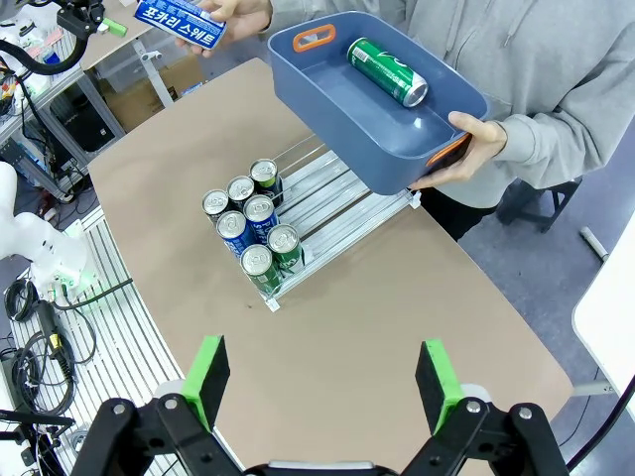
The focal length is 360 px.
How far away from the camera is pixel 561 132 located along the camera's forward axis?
0.437m

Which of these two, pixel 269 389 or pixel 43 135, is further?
pixel 43 135

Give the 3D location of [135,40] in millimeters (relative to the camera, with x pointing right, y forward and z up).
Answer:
(-898, 1400, 1018)

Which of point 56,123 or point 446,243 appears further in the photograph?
point 56,123

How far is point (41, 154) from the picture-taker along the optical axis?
1.760 m

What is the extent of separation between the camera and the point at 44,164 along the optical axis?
5.788ft

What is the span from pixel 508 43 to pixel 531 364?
0.587 m

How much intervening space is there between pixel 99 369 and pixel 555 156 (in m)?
1.081

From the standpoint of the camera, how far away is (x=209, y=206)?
624mm

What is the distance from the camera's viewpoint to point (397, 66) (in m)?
0.469

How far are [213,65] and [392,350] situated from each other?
2.306 metres

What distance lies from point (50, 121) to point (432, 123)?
181.5 centimetres

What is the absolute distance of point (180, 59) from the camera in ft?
5.700

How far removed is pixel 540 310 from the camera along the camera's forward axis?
1.516m

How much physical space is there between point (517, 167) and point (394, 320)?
352 millimetres

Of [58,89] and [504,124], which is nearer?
[504,124]

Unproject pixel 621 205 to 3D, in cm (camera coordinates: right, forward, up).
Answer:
(196.8, 168.6, 25.6)

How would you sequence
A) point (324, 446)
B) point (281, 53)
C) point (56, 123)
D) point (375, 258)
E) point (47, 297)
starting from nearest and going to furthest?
1. point (281, 53)
2. point (324, 446)
3. point (375, 258)
4. point (47, 297)
5. point (56, 123)

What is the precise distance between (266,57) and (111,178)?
5.809 ft

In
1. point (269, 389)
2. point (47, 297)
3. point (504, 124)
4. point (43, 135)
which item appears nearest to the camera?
point (504, 124)

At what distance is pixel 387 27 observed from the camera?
0.474 meters

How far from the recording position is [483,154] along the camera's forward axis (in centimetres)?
42.7

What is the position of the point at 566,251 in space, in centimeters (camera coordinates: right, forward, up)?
(136.4, 161.9, -3.3)
